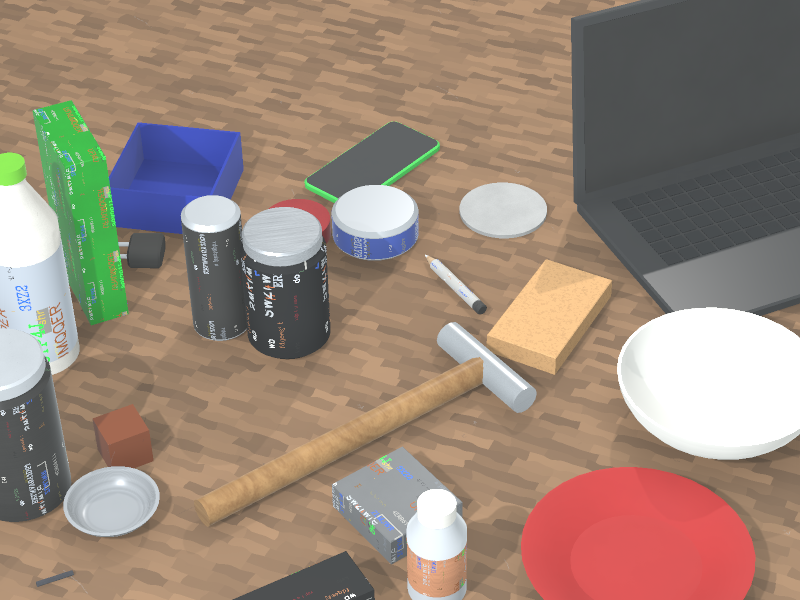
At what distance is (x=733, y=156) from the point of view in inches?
73.33

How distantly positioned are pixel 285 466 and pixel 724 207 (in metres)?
0.56

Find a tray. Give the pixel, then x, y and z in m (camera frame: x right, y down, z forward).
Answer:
[172, 173], at (-0.235, -0.131, 1.874)

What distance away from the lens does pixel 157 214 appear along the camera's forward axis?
1790 millimetres

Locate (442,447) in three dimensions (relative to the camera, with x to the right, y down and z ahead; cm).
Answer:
(3.7, 12.7, 156.3)

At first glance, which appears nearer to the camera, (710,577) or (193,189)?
(710,577)

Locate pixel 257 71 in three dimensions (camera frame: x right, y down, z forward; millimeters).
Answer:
(-159, -255, 2026)

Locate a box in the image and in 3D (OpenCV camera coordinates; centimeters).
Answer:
[82,210], at (-28.2, -8.0, 161.2)

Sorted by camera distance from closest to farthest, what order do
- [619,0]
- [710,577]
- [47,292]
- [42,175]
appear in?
[710,577] → [47,292] → [42,175] → [619,0]

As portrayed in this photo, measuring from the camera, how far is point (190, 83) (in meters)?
2.01

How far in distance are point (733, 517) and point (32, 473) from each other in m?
0.57

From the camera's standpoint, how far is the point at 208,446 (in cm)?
156.9

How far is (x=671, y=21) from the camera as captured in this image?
1.75m

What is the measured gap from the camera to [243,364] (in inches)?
64.95

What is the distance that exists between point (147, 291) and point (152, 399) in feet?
0.50

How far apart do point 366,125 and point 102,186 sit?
0.41 m

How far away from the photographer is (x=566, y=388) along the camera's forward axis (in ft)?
5.31

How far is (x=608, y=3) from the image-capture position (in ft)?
6.98

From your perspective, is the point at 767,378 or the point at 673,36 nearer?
the point at 767,378
